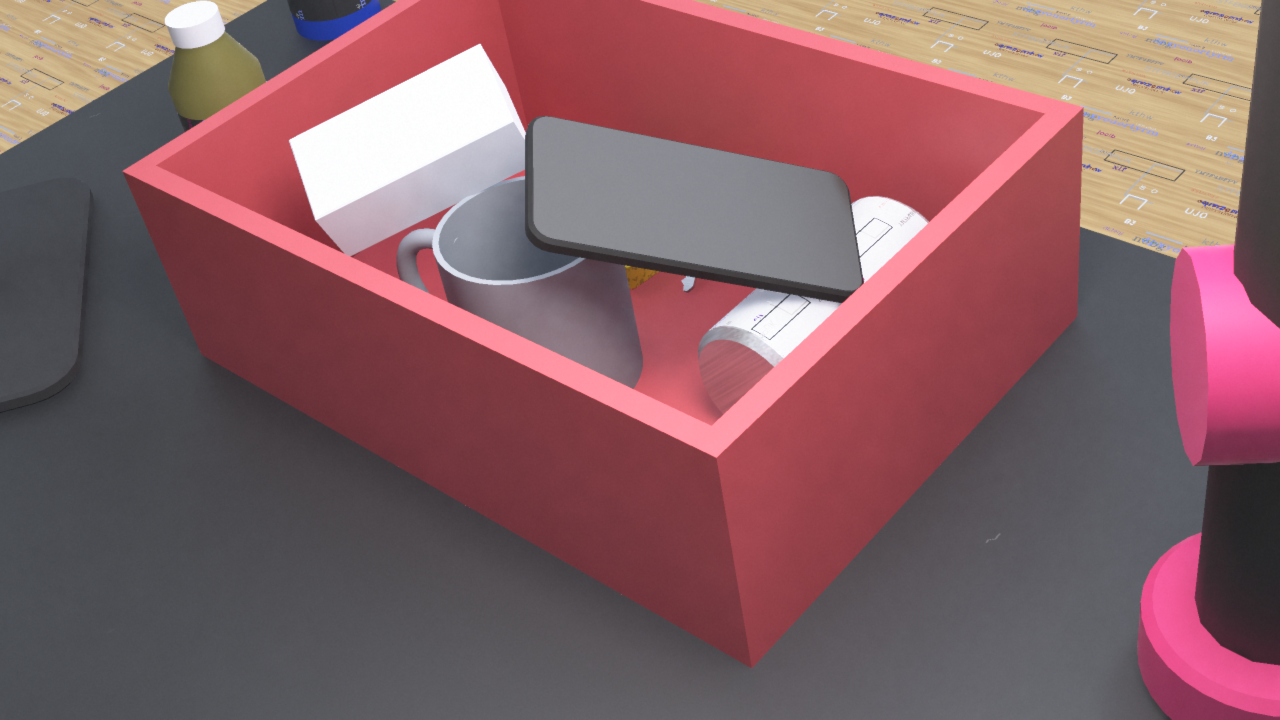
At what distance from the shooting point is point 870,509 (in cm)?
68.3

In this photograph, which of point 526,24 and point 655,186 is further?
point 526,24

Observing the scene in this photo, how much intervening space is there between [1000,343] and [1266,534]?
208 millimetres

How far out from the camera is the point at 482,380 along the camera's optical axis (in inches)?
26.04

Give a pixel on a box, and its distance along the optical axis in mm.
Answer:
(411,151), 751 mm

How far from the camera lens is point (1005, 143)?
733mm

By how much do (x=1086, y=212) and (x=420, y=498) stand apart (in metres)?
1.383

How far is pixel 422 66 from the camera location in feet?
2.958

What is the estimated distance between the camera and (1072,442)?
71.9cm

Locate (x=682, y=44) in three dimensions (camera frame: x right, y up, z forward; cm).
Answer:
(2.2, 16.6, 84.3)

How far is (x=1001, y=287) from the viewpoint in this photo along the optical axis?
70.6cm

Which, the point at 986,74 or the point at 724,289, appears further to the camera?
the point at 986,74

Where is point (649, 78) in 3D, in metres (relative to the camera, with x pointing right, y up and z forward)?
(0.005, 0.154, 0.878)

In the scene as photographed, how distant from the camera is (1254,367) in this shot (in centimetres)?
48.1

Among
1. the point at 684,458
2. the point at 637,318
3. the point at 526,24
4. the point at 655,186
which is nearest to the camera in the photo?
the point at 684,458

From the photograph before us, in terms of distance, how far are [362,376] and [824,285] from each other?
0.711ft

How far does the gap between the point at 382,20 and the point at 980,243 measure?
0.371 meters

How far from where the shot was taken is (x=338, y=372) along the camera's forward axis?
75.7 centimetres
